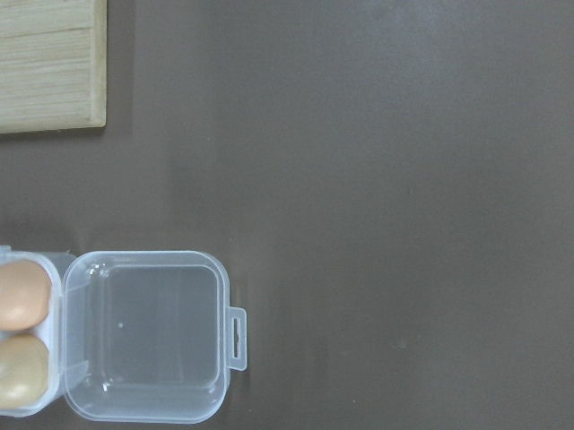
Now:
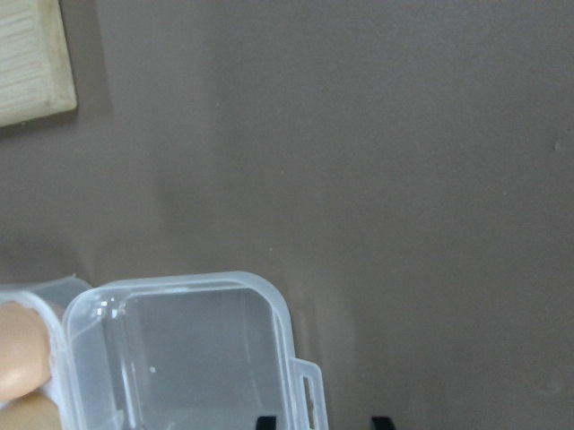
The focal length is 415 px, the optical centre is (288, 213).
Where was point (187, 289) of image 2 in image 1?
[157, 264]
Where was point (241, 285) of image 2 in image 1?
[198, 263]
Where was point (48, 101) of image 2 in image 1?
[89, 118]
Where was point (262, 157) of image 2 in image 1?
[231, 179]
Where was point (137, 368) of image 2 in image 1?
[108, 324]
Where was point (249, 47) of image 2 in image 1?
[234, 109]
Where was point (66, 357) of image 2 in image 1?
[63, 299]
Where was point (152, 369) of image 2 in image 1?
[120, 325]
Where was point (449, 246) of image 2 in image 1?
[342, 252]
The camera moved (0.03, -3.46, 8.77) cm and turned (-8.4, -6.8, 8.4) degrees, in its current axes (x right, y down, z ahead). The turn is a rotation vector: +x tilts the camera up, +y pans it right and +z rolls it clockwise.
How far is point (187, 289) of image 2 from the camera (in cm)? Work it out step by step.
In image 1: (157, 264)
Lens distortion: small
Without the rotation = (157, 264) rotated by (8.4, 6.8, -8.4) degrees = (214, 217)
Disparity in y = 217 - 289 = -72 px
Pixels from centre = 217 - 213 = 4 px
Depth = (focal length * move down - pixels from centre * move ahead) / disparity = (415 * (-3.46) - 4 * 8.77) / (-72) = (-1435.9 - 35.08) / (-72) = -1470.98 / (-72) = 20.4 cm
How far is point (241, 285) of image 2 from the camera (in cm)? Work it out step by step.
In image 1: (198, 263)
Lens distortion: small
Without the rotation = (198, 263) rotated by (8.4, 6.8, -8.4) degrees = (253, 210)
Disparity in y = 210 - 285 = -75 px
Pixels from centre = 210 - 213 = -3 px
Depth = (focal length * move down - pixels from centre * move ahead) / disparity = (415 * (-3.46) - (-3) * 8.77) / (-75) = (-1435.9 - (-26.31)) / (-75) = -1409.59 / (-75) = 18.8 cm
